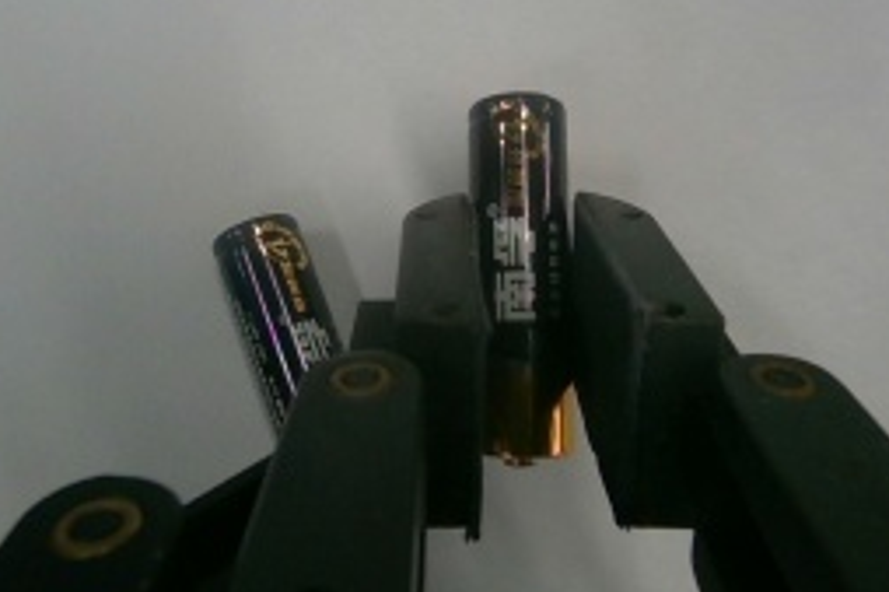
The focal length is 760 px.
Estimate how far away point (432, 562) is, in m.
0.12
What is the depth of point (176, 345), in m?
0.13
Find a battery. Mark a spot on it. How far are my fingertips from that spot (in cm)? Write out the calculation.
Where the fingertips would meet: pixel (510, 271), depth: about 11.2 cm
Battery: pixel (274, 288), depth: about 11.3 cm
Forward = object depth - fingertip depth = 11.3 - 11.2 = 0.1 cm
Right of the fingertips: about -3.5 cm
Down from the fingertips: about 0.3 cm
Total distance = sqrt(forward^2 + right^2 + down^2) = sqrt(0.1^2 + (-3.5)^2 + 0.3^2) = 3.5 cm
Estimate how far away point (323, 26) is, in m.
0.14
